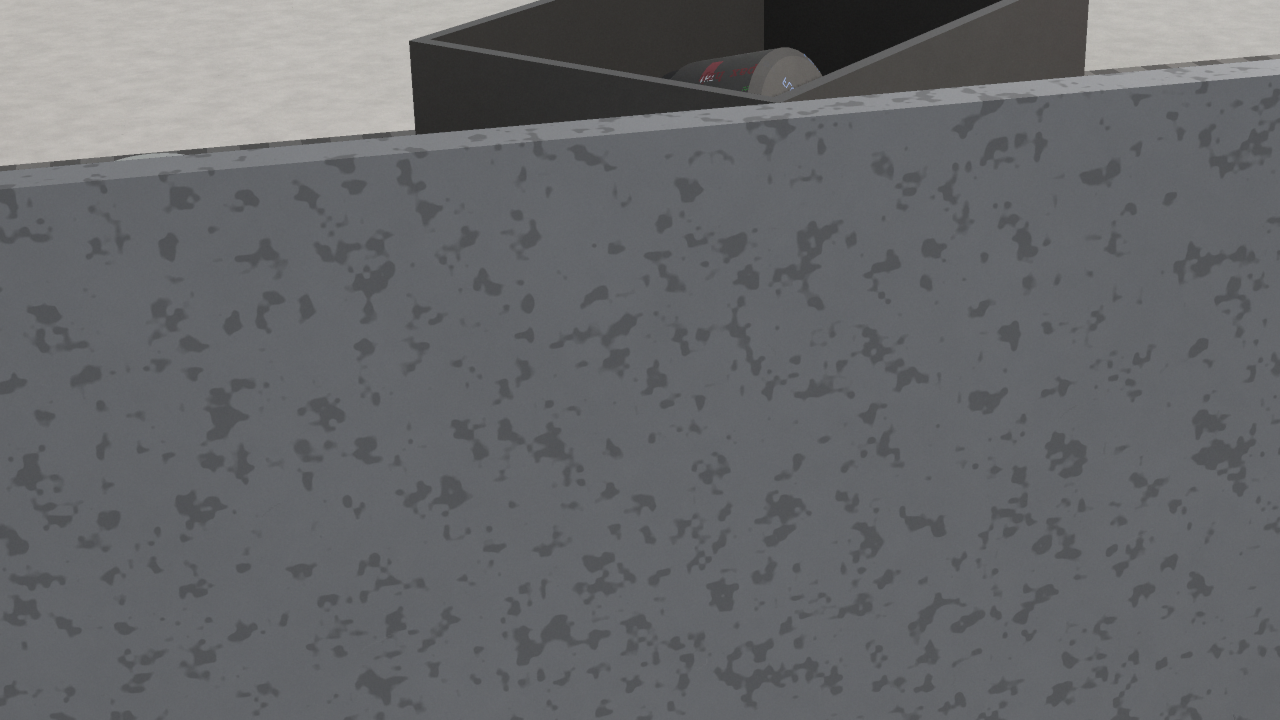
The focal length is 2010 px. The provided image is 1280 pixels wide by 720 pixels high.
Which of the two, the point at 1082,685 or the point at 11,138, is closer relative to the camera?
the point at 1082,685

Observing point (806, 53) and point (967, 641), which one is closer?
point (967, 641)

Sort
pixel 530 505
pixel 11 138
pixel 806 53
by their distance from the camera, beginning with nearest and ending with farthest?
pixel 530 505 → pixel 806 53 → pixel 11 138

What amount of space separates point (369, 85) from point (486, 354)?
11.982 feet

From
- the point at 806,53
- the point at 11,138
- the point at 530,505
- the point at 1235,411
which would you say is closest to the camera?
the point at 530,505

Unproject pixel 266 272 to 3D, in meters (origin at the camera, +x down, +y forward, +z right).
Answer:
(-0.029, 0.665, -0.124)

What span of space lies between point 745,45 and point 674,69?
0.09 m

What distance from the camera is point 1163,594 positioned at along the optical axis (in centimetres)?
80.0

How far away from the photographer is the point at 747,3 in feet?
4.79

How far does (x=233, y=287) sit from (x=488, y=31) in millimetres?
598

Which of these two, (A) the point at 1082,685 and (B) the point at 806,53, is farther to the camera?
(B) the point at 806,53

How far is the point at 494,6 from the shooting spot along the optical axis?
16.131 feet

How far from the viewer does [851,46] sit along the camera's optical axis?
1446mm

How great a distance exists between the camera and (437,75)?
1.19 meters

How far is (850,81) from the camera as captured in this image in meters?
1.10

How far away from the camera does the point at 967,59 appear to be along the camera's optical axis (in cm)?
121.0

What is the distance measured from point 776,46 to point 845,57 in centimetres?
5.9

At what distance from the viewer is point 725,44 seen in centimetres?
144.9

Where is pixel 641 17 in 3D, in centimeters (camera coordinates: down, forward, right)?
(-23.2, 135.9, 0.1)

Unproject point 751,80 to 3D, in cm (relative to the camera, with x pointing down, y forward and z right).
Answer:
(-17.4, 125.4, 7.0)

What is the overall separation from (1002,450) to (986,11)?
53.3 centimetres

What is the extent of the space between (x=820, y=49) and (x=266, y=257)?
86.1 centimetres

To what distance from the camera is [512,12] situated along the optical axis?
49.27 inches
